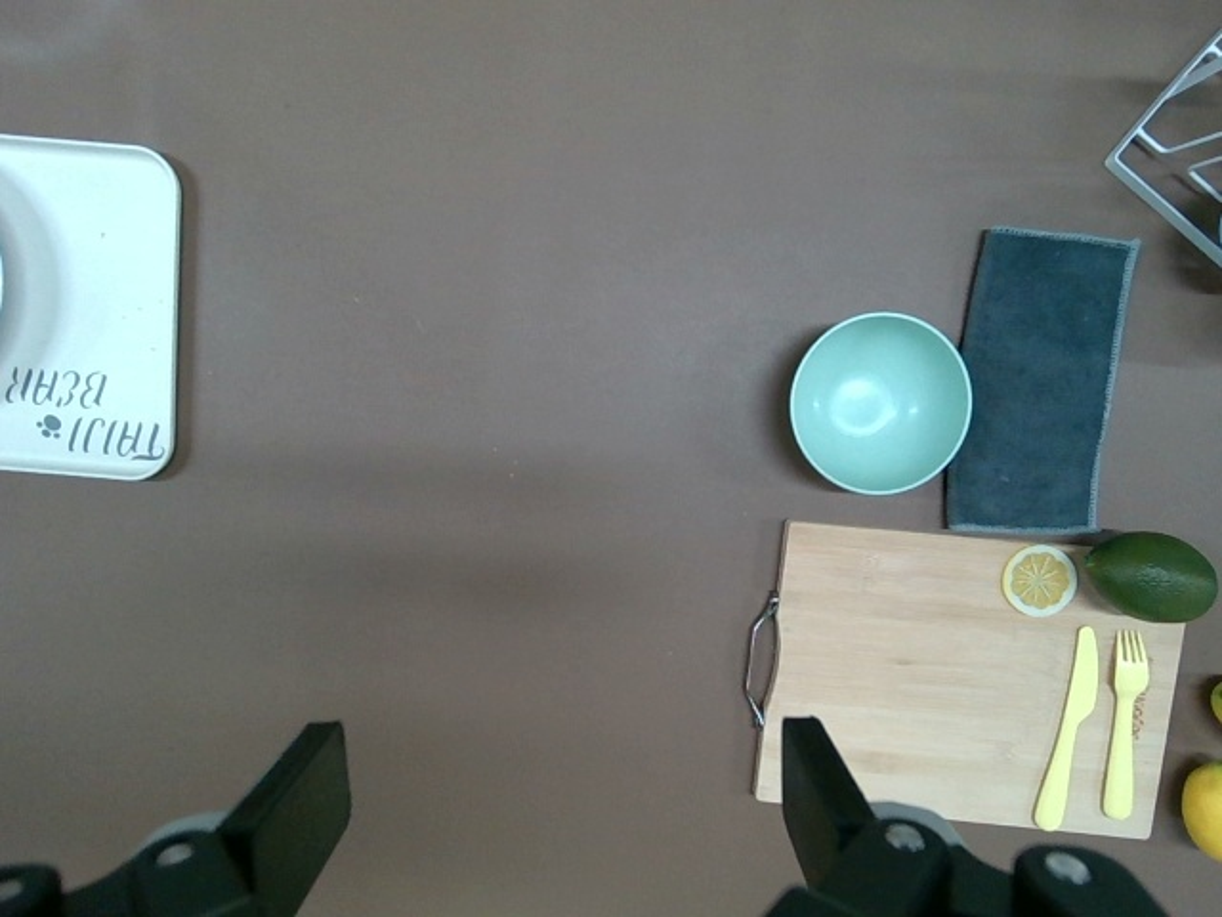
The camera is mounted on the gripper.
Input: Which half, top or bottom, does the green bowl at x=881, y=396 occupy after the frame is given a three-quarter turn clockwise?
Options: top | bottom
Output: top
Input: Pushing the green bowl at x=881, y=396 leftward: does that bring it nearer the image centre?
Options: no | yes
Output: yes
